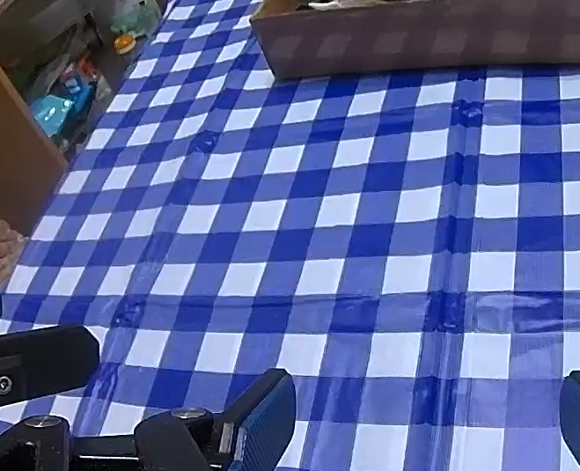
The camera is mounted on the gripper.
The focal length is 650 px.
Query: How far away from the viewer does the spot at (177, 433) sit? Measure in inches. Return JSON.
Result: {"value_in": 3.7}
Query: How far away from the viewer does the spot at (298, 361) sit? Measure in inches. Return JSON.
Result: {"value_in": 14.8}
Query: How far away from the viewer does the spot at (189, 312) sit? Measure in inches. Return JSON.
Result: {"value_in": 17.1}
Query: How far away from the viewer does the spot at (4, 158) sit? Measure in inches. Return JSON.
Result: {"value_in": 43.5}
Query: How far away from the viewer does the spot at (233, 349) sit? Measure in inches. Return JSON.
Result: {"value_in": 15.8}
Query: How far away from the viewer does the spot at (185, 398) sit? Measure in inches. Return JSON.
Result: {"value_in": 15.4}
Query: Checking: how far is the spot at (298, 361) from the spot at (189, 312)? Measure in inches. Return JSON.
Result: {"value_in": 3.7}
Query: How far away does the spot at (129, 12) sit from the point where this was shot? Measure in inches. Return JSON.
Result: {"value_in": 56.4}
